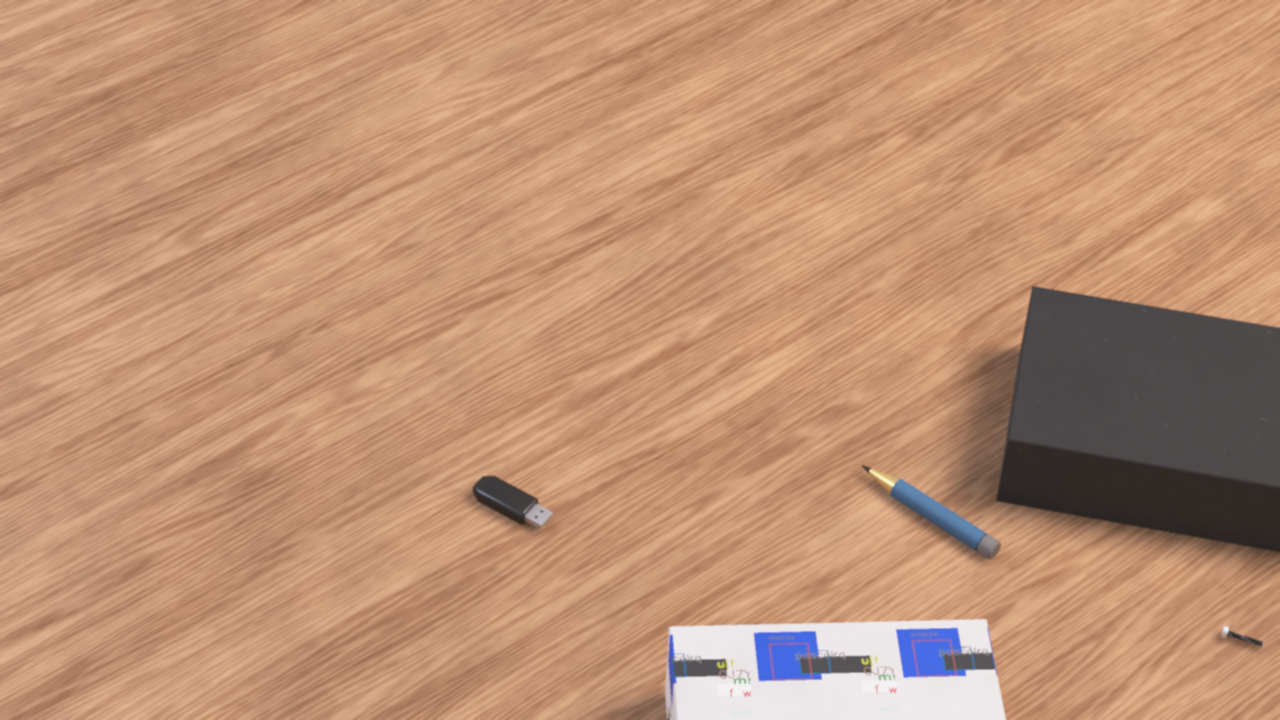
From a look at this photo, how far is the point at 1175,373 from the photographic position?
58.25 inches

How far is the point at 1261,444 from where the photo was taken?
4.727ft

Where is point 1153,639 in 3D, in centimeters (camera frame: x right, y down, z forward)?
(28.8, 15.7, 140.7)

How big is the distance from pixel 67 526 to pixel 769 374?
431 mm

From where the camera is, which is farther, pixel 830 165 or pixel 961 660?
pixel 830 165

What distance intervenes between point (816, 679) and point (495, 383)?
1.073 feet

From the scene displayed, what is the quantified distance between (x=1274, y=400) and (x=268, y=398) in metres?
0.599

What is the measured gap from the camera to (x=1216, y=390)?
57.89 inches

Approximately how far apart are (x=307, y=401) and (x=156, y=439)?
3.66 inches

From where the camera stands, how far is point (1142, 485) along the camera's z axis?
4.726ft

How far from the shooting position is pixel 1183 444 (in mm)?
1439

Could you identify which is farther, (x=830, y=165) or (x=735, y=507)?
(x=830, y=165)

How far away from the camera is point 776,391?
153.6 cm

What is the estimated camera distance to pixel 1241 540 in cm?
145.4

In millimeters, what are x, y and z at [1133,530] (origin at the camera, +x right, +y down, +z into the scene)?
(288, 100, 1464)

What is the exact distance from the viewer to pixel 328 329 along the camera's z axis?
156.2cm

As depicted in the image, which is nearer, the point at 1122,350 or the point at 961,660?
the point at 961,660
